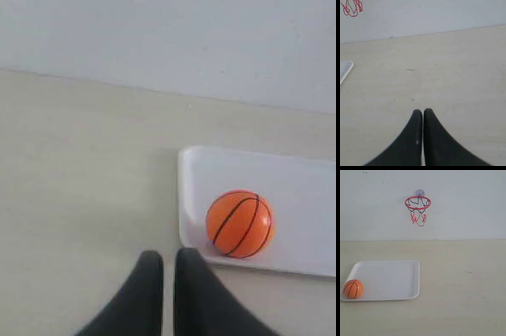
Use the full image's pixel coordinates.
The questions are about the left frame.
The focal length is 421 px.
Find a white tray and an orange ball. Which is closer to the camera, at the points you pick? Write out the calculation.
White tray: at (325, 215), depth: about 45.0 cm
Orange ball: at (239, 223), depth: about 34.3 cm
Depths: 34.3 < 45.0
Answer: orange ball
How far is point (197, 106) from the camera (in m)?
0.634
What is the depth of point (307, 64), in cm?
62.2
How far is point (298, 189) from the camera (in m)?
0.484
